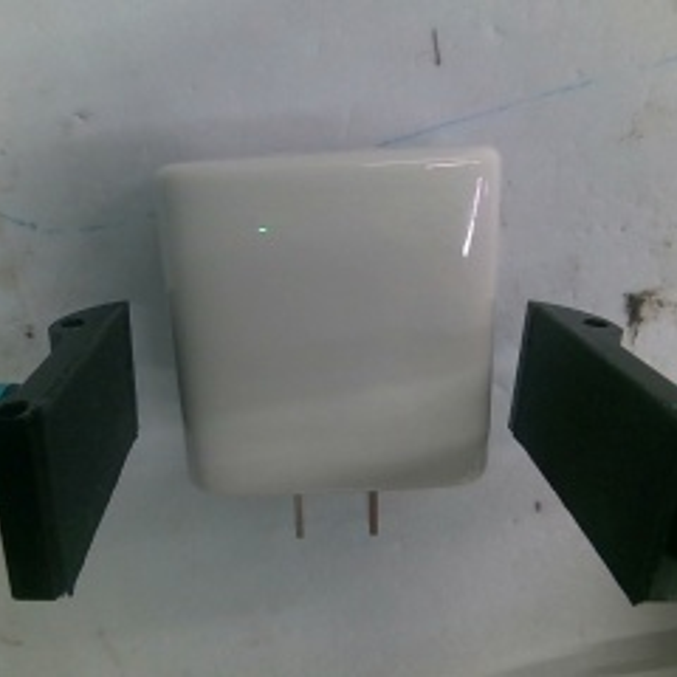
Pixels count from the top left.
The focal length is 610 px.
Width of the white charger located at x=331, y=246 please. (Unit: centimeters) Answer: About 4cm
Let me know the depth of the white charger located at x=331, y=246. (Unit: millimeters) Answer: About 84mm
